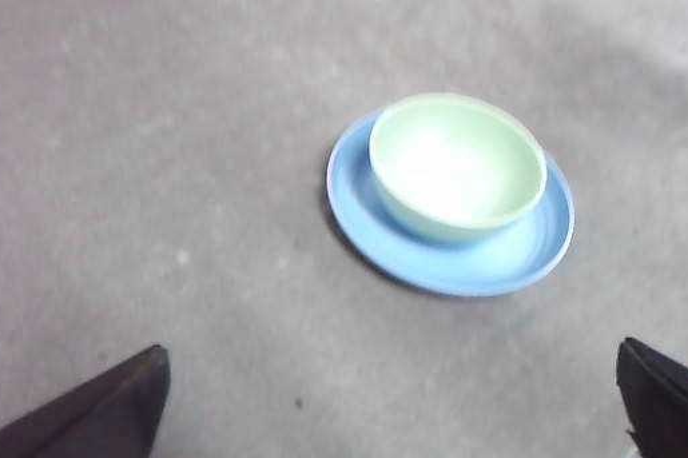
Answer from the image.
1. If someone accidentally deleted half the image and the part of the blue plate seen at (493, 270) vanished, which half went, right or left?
right
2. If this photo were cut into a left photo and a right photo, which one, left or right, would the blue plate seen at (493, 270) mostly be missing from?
left
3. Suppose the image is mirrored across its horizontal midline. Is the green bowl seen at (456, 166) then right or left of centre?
right
